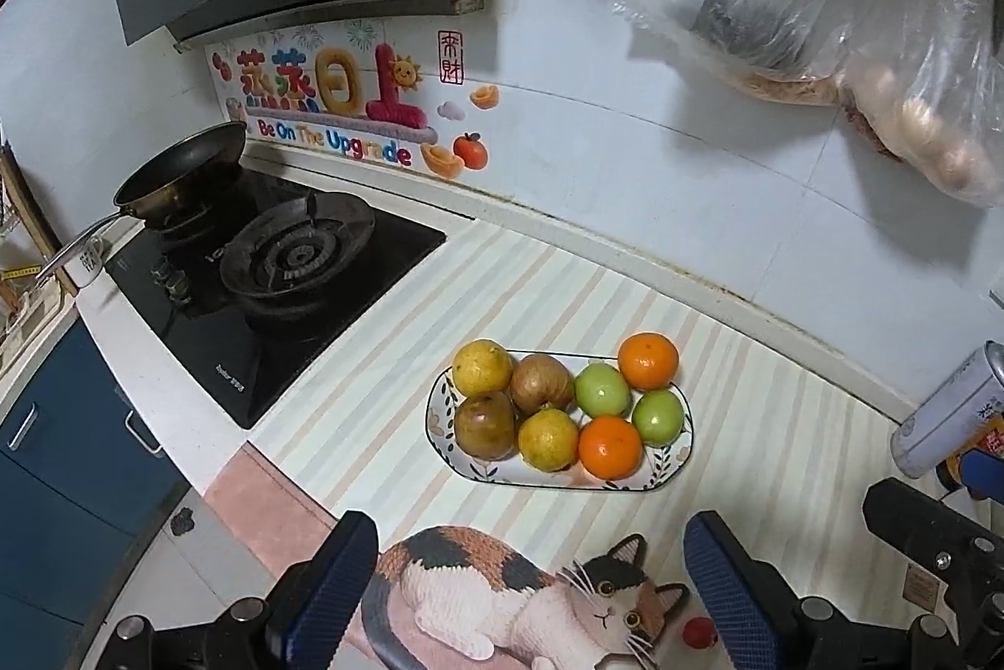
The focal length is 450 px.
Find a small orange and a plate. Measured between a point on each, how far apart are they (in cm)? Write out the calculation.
Small orange: pixel (646, 357), depth: about 45.1 cm
Plate: pixel (663, 460), depth: about 45.3 cm
Difference across the image: about 10.9 cm
Depth difference = 45.3 - 45.1 = 0.2 cm
Distance = sqrt(difference across the image^2 + depth difference^2) = sqrt(10.9^2 + 0.2^2) = 10.9 cm
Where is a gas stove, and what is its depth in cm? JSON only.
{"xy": [251, 283], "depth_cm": 56.0}
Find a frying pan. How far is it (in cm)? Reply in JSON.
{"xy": [174, 183], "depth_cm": 54.6}
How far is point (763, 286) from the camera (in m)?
0.520
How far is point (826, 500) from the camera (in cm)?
44.2
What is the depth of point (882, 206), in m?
0.346
